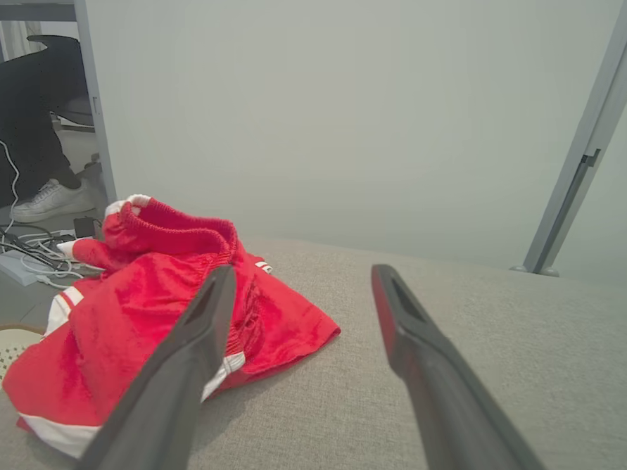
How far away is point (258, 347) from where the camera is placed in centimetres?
26.2

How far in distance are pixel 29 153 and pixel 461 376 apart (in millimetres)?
1675

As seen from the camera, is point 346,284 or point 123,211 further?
point 346,284

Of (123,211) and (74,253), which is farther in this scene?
(74,253)

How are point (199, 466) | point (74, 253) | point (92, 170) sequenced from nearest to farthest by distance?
point (199, 466) → point (74, 253) → point (92, 170)

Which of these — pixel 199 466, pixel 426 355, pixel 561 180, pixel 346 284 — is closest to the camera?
pixel 426 355

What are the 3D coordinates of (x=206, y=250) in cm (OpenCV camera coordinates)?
(-8.5, 1.2, 27.3)

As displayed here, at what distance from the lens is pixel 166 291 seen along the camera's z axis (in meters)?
0.23

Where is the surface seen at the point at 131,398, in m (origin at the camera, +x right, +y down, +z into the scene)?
(-0.034, 0.031, 0.063)

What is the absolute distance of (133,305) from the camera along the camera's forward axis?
0.21m

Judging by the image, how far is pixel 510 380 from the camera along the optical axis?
271mm

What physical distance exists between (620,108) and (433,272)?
0.53 m

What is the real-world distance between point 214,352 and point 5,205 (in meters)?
1.60

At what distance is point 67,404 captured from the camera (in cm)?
18.3

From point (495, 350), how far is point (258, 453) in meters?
0.22

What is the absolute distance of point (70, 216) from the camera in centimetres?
147.0

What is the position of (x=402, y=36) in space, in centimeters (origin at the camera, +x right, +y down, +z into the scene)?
(16.0, -35.4, 62.6)

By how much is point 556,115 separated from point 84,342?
0.79m

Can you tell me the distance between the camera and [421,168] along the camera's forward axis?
2.324 ft

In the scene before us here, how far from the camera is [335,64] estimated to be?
658mm

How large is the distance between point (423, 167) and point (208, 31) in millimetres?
494

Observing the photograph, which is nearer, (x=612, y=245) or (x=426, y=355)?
(x=426, y=355)

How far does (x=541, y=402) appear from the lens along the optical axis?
0.832 feet
